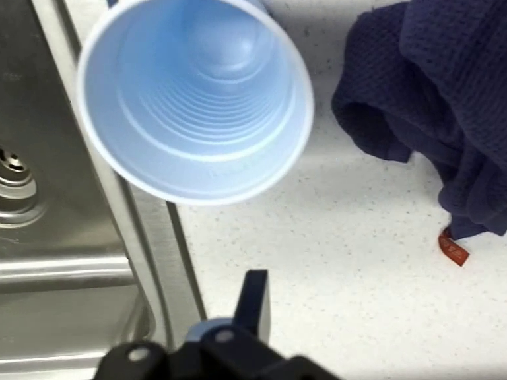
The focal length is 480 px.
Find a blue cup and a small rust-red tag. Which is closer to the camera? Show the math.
Blue cup: at (194, 101), depth ≈ 26.6 cm
Small rust-red tag: at (455, 253), depth ≈ 38.7 cm
Compare the depths: 26.6 < 38.7
Answer: blue cup
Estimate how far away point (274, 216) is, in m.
0.371
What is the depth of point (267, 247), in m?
0.390
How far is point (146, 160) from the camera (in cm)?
22.3
